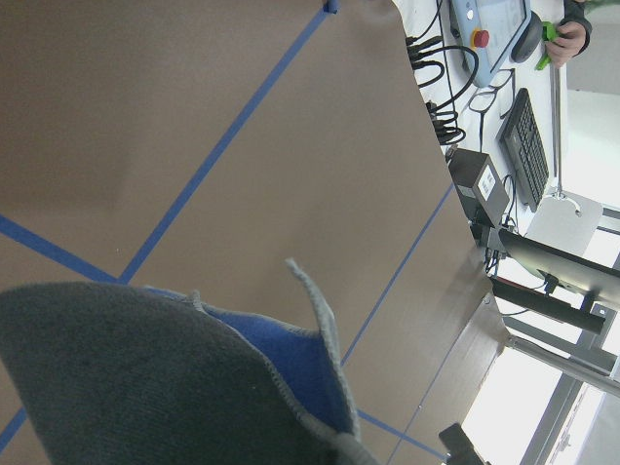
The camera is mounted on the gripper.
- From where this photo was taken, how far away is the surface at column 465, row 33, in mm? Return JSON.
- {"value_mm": 772}
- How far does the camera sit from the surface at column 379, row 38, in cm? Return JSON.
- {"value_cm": 50.2}
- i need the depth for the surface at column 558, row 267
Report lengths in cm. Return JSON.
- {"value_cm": 90.6}
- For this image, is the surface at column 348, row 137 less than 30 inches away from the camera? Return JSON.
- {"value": true}
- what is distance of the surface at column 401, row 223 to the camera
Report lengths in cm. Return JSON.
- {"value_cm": 67.1}
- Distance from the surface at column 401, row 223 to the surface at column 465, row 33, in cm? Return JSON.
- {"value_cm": 36.4}
